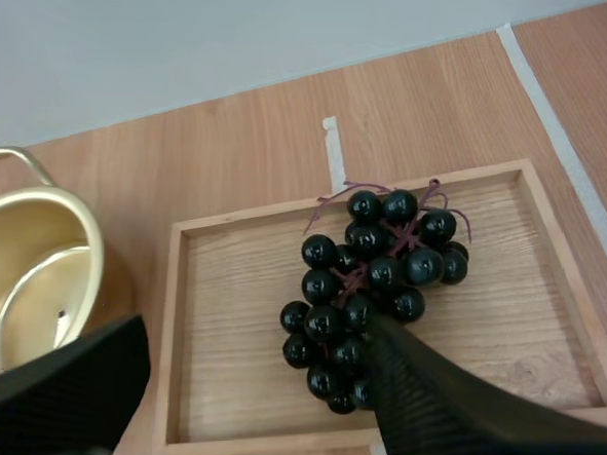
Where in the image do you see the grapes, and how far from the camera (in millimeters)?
(372, 285), 220 millimeters

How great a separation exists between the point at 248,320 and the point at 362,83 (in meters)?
0.229

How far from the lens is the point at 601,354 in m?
0.206

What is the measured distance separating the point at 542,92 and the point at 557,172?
0.073 m

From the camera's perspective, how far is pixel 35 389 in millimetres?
70

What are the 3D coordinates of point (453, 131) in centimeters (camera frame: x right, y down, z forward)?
(11.8, -7.5, 31.2)

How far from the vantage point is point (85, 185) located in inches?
15.03

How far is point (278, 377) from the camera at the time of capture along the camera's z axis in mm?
254

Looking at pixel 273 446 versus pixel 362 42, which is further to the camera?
pixel 362 42

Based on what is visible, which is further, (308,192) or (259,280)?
(308,192)

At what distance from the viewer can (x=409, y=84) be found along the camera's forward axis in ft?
1.125

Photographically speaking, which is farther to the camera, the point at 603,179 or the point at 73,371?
the point at 603,179

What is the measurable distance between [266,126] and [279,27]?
0.083 m

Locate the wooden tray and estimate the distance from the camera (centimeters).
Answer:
(172, 335), 26.7 centimeters

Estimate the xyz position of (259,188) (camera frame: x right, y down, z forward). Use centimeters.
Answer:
(-3.7, -3.3, 33.2)

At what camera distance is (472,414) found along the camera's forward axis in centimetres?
6.2

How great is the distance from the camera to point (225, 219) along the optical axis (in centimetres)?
29.8

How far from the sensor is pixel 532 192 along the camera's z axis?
0.823ft

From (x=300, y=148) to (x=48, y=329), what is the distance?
25.1 centimetres
